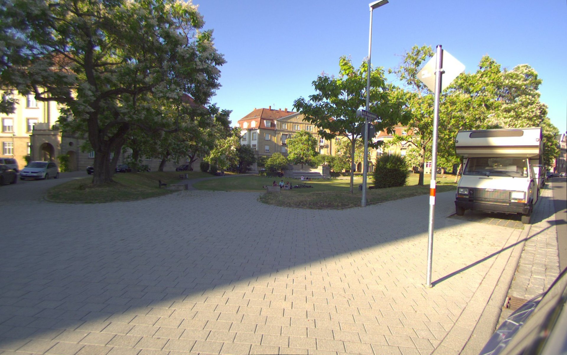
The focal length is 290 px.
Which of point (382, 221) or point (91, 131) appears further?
point (91, 131)

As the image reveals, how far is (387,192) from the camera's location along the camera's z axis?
1471 centimetres

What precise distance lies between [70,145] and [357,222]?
188 ft

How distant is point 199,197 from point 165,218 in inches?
159

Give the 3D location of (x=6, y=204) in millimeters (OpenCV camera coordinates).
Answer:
(-8620, 929, 9241)

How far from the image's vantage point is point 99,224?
653 cm

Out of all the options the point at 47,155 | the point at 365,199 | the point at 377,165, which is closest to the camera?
the point at 365,199

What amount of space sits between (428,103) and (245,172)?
53308 mm

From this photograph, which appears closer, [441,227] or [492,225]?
[441,227]

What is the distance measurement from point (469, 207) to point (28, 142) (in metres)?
64.5

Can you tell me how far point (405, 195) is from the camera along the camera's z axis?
1493cm

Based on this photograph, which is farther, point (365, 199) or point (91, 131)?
point (91, 131)

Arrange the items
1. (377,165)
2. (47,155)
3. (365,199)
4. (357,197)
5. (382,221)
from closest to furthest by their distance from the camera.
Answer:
(382,221) < (365,199) < (357,197) < (377,165) < (47,155)

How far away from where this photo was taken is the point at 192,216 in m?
7.71

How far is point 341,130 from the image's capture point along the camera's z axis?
13756 mm

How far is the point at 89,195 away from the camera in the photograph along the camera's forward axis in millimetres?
10555

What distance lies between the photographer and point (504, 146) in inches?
354

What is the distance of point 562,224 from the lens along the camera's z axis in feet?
27.8

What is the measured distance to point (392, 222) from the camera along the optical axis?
7.68 metres

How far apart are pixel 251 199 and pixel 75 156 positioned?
51.5 meters

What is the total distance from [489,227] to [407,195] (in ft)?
24.1

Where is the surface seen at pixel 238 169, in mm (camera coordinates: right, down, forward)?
(-9377, -1033, 67112)

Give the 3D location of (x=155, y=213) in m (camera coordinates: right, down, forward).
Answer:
(-3.36, 1.03, 7.93)
